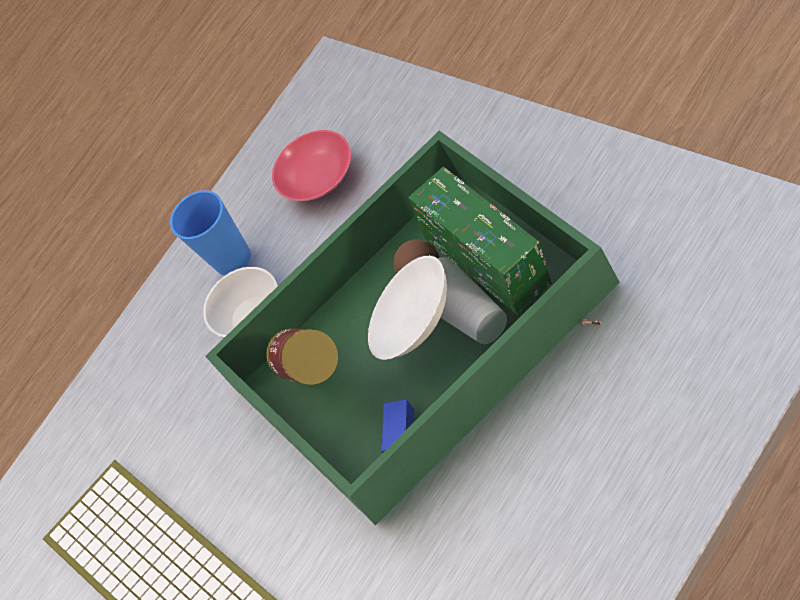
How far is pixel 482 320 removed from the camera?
2171 millimetres

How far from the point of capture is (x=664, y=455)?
6.739 feet

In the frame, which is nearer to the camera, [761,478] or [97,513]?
[97,513]

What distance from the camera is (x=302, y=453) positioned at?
87.03 inches

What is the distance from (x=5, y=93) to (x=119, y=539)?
5.949 feet

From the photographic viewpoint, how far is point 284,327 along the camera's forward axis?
232.3 centimetres

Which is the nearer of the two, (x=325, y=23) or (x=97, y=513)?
(x=97, y=513)

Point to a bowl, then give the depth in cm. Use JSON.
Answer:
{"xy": [408, 308], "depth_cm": 223.1}

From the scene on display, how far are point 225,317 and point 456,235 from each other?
37.7 centimetres

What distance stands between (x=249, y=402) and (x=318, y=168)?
1.161 feet

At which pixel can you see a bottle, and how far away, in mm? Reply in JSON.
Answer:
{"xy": [302, 355], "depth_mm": 2119}

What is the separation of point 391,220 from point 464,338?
200 mm

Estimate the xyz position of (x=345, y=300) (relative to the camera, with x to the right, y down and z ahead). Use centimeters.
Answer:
(-6.7, 0.1, 233.5)

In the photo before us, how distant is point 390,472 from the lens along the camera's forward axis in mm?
2113

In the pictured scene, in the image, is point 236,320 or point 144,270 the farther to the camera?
point 144,270

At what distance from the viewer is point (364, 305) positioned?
2320mm

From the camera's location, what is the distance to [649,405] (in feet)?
6.872

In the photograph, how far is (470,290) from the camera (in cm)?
219.9

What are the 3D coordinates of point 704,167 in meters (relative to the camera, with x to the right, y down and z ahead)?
(0.361, -0.157, 2.239)
